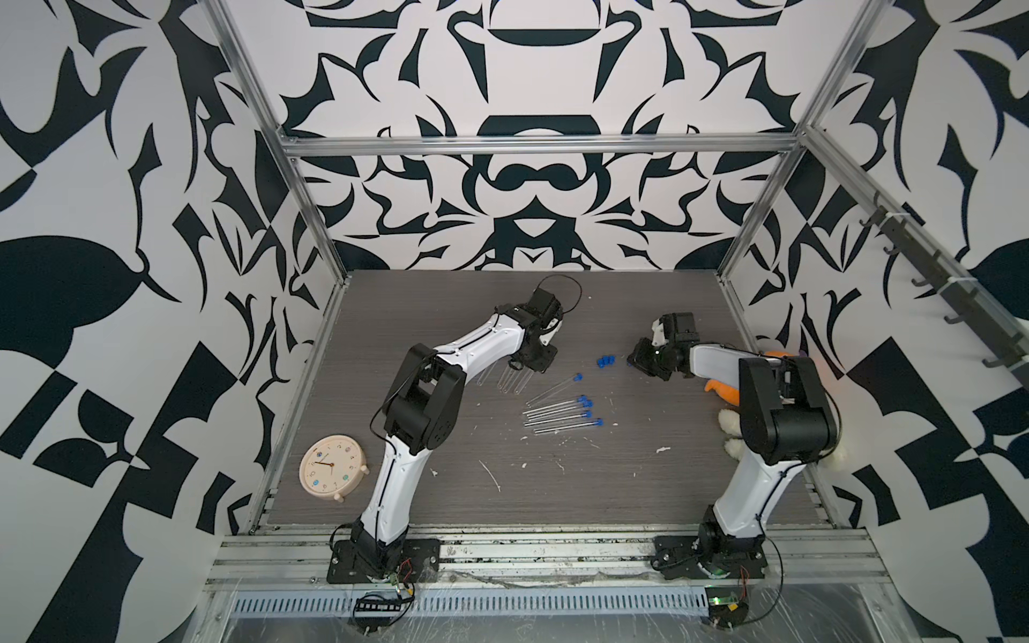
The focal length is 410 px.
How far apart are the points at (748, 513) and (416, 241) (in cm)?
101.3
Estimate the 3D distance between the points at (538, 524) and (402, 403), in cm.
42.0
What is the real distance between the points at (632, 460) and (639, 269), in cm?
63.9
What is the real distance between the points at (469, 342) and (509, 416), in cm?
37.2
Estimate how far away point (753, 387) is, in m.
0.535
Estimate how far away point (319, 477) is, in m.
0.827
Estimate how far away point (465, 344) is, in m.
0.617
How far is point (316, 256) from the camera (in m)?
1.173
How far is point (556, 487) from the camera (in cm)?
84.6
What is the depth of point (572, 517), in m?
0.802
